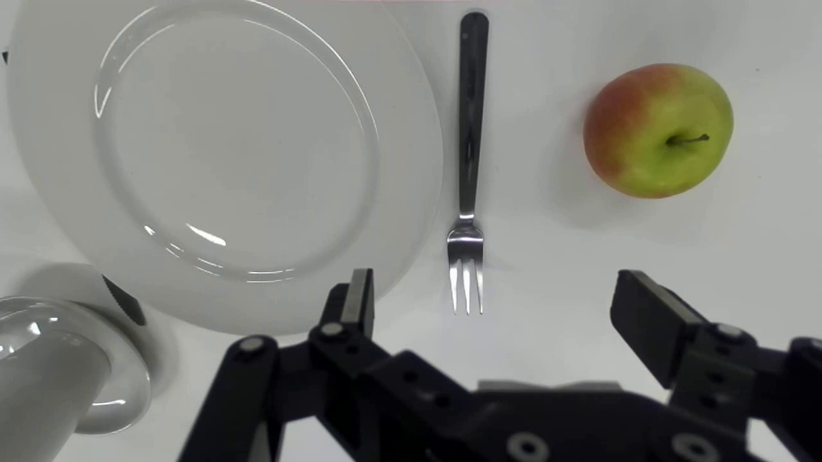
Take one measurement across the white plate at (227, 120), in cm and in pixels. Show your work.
Actual size ≈ 25.9 cm
Edges: (26, 167), (442, 167)
Apparent size = 442 - 26 = 416 px
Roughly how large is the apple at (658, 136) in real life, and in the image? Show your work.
Actual size ≈ 6.6 cm
Edges: (658, 64), (658, 197)
Apparent size = 197 - 64 = 133 px
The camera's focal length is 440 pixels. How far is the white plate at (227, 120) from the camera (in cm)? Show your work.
Depth = focal length * actual size / apparent size = 440 * 25.9 / 416 = 27.4 cm
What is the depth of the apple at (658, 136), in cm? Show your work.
Depth = focal length * actual size / apparent size = 440 * 6.6 / 133 = 21.8 cm
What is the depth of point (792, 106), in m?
0.27
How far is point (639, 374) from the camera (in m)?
0.35
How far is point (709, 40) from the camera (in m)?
0.25
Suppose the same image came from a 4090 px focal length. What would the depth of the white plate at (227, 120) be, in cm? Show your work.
Depth = focal length * actual size / apparent size = 4090 * 25.9 / 416 = 254.6 cm
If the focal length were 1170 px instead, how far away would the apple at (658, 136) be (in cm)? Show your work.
Depth = focal length * actual size / apparent size = 1170 * 6.6 / 133 = 58.1 cm
